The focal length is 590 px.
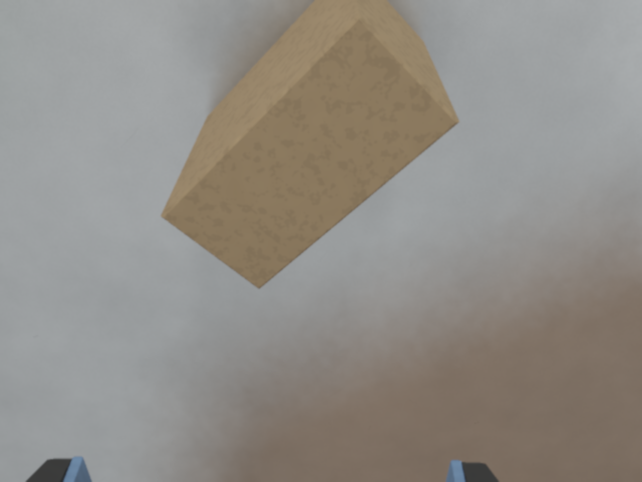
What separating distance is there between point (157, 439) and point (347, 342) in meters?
0.139

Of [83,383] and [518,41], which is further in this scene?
[83,383]

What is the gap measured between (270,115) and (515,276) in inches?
6.74

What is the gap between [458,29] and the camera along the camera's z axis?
0.215 m

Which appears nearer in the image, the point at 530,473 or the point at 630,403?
the point at 630,403

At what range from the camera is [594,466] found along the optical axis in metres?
0.359

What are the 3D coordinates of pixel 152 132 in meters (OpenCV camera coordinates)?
(-0.069, -0.045, 0.241)

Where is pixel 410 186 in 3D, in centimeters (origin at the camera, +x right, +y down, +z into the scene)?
(3.9, -2.4, 25.2)

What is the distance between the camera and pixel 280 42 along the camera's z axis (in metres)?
0.209

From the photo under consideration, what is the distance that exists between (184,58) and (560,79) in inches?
5.69

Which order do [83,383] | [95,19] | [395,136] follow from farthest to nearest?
[83,383]
[95,19]
[395,136]

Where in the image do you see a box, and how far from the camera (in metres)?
[309,136], 0.157 metres

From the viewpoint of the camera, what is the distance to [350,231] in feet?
0.873

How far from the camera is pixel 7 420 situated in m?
0.345

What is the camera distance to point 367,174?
16.3 cm

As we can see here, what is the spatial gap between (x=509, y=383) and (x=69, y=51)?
26.7 cm

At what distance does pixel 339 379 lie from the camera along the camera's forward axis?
1.051ft

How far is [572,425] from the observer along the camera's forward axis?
338mm
